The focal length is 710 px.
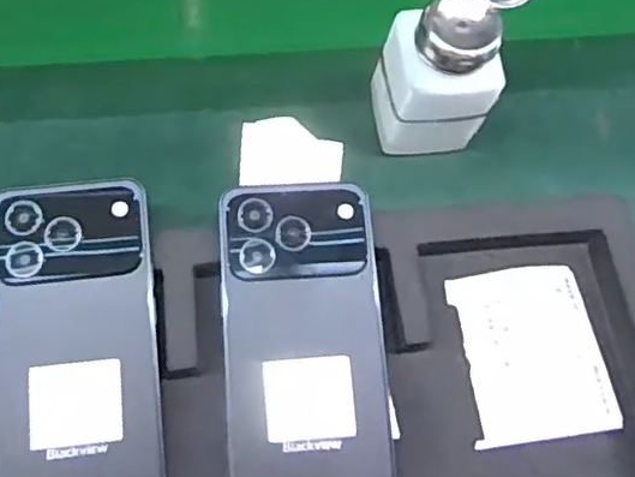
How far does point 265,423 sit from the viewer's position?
0.336 m

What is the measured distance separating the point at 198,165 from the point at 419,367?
0.162 metres

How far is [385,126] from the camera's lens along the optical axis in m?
0.399

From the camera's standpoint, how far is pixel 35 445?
0.319 m

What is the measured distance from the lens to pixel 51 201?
1.110ft

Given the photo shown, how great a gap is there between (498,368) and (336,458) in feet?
0.309

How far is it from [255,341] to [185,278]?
4.7 cm

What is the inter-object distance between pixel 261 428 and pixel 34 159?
0.655 ft

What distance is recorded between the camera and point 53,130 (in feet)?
1.333

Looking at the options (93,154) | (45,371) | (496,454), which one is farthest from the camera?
(93,154)

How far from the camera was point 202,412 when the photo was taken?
335mm

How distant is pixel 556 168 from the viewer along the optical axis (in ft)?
1.390

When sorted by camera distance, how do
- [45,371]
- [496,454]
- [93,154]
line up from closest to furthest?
1. [45,371]
2. [496,454]
3. [93,154]

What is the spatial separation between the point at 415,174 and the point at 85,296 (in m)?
0.201

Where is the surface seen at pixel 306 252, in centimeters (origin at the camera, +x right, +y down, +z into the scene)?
(-0.6, 0.6, 35.1)

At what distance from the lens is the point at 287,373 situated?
0.342m

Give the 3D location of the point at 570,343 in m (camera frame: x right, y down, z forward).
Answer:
(0.129, 0.052, 0.379)

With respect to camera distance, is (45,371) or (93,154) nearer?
(45,371)

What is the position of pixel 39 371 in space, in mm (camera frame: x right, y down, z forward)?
(-128, 60, 325)

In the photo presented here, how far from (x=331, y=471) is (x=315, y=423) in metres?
0.022

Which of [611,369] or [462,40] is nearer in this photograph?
[462,40]

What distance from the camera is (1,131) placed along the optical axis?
1.320 ft
